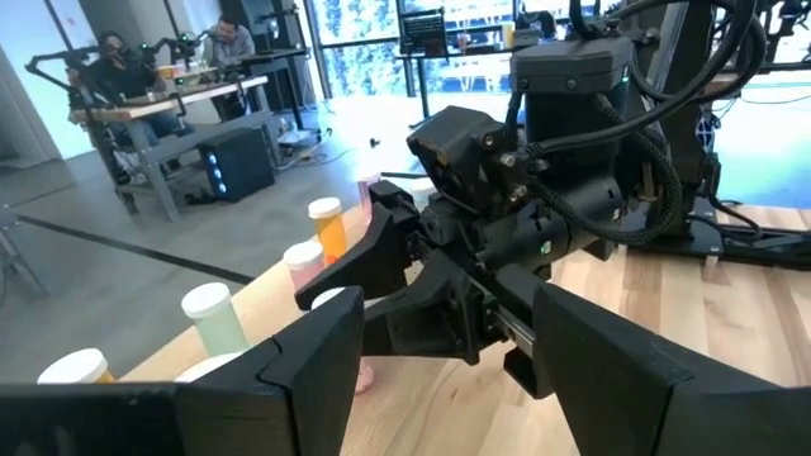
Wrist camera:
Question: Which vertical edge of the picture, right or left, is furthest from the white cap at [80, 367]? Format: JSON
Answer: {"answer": "right"}

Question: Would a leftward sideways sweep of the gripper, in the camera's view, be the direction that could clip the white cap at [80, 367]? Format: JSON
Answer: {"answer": "yes"}

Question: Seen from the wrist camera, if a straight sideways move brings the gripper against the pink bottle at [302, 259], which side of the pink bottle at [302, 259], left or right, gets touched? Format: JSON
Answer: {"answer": "right"}

